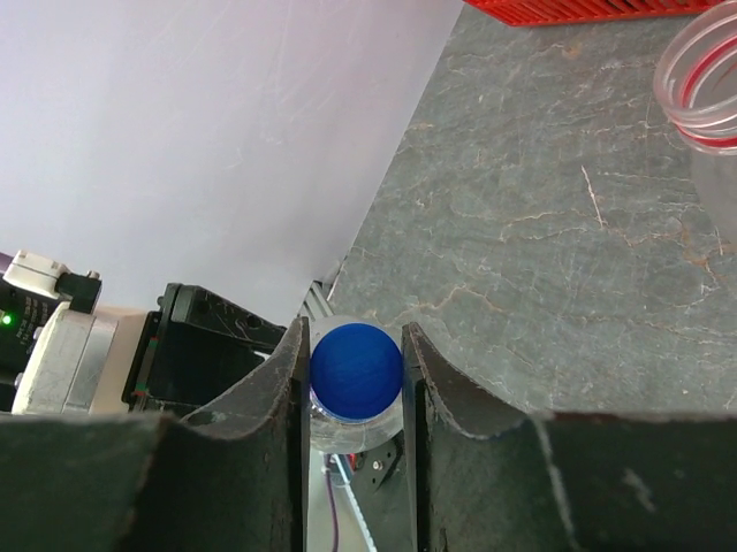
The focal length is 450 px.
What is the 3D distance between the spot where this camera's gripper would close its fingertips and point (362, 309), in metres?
0.516

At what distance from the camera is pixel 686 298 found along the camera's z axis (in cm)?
30.1

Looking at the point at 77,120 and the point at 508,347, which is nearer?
the point at 508,347

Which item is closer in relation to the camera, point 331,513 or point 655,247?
point 655,247

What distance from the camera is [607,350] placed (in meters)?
0.339

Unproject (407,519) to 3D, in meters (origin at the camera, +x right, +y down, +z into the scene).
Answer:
(0.042, 0.252, 0.466)

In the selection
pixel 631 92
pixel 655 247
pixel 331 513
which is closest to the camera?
pixel 655 247

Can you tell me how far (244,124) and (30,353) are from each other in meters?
0.518

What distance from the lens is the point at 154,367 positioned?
0.763 feet

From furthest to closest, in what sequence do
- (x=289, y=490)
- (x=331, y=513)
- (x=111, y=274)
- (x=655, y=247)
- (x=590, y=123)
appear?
1. (x=111, y=274)
2. (x=331, y=513)
3. (x=590, y=123)
4. (x=655, y=247)
5. (x=289, y=490)

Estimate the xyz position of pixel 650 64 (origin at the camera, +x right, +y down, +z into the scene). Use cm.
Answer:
(23.4, -17.6, 36.8)

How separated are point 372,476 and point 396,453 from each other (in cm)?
5.8

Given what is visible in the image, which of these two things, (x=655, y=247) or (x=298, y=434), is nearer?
(x=298, y=434)

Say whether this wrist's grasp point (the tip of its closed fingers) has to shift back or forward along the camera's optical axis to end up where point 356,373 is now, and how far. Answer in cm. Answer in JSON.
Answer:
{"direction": "back", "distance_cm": 2.4}

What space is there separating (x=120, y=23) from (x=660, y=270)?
667 millimetres

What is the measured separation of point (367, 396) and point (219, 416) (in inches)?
2.18

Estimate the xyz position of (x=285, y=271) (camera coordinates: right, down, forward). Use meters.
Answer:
(-0.146, -0.010, 0.812)

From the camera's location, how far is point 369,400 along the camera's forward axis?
123 millimetres

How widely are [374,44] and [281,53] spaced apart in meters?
0.146

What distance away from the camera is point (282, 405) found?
8.4 cm

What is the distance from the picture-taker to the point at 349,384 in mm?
124

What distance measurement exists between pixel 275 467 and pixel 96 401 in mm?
173

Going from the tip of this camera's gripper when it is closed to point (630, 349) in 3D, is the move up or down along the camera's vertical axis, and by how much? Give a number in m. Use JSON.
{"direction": "down", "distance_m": 0.034}

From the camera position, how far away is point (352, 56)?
2.261 ft

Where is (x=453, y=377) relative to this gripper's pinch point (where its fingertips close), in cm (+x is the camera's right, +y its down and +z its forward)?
(2.1, 0.4, -5.3)

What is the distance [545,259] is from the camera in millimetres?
408

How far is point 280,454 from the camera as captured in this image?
68mm
